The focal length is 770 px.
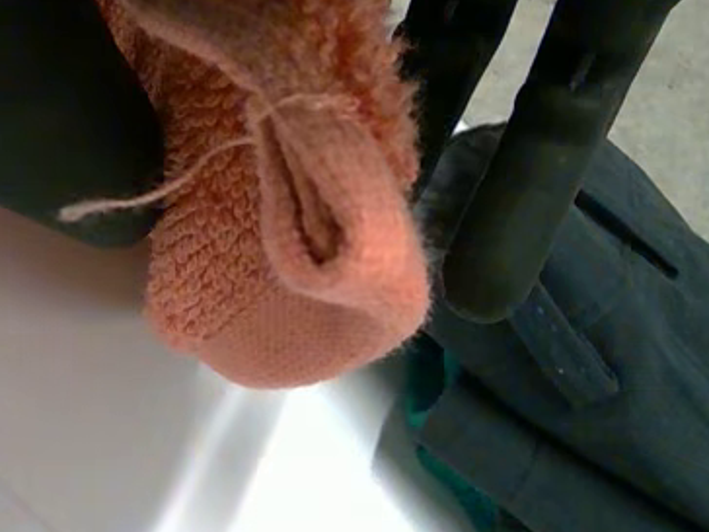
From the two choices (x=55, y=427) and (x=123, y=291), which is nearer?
(x=55, y=427)

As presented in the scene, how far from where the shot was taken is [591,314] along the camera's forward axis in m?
0.226

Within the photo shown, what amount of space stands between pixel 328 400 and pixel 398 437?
0.110 feet

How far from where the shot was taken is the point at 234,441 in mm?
214

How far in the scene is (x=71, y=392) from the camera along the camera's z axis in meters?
0.181

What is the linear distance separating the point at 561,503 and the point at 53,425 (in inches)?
5.57

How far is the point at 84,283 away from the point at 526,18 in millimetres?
490

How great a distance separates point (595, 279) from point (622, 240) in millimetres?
31

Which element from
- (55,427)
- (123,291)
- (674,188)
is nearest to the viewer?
(55,427)

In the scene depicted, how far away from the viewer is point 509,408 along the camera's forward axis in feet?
0.758

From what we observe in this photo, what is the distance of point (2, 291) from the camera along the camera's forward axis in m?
0.184

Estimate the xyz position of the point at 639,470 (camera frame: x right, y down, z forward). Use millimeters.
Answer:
(77, 56, 219)

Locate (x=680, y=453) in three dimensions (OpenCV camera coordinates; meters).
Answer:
(0.087, 0.051, 0.218)

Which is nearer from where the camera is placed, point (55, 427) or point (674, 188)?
point (55, 427)

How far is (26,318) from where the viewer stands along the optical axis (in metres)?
0.184

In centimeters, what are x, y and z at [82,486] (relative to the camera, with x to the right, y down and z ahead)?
(-6.2, 5.0, 16.8)

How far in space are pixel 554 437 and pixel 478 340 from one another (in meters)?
0.035

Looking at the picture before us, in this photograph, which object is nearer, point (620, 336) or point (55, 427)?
point (55, 427)

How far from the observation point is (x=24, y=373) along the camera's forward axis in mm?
174

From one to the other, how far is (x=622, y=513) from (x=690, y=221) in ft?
1.587

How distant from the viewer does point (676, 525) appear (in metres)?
0.222

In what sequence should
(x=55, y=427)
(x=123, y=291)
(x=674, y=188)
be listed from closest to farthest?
(x=55, y=427), (x=123, y=291), (x=674, y=188)

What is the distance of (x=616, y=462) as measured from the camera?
0.725 feet
